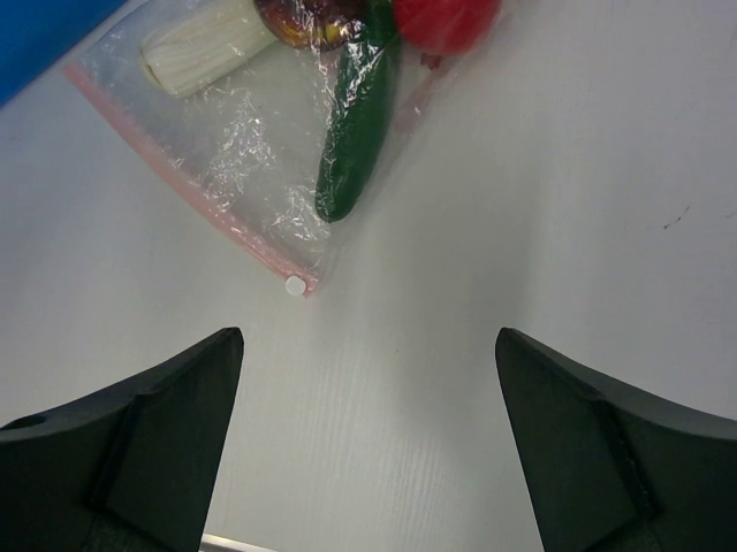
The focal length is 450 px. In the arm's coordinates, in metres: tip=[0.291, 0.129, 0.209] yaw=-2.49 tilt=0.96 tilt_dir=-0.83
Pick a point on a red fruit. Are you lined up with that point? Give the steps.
Red fruit: at (441, 28)
Going straight down, the gripper lands at: (407, 328)
Gap right in the image: about 0.031 m
Gap up in the image: about 0.197 m
Image right, in the arm's axes = (cos(yaw), sin(yaw)) = (cos(-2.49), sin(-2.49)) = (-0.795, -0.606)
Image up, in the arm's axes = (-sin(yaw), cos(yaw)) = (0.606, -0.795)
Move = gap right * image right + gap up * image up = 0.031 * (-0.795, -0.606) + 0.197 * (0.606, -0.795) = (0.095, -0.175) m
New position = tip + move = (0.291, 0.129) + (0.095, -0.175) = (0.386, -0.046) m
Length of the move = sqrt(0.095^2 + (-0.175)^2) = 0.199 m
Lined up (within 0.02 m)? 0.199 >= 0.02, so no
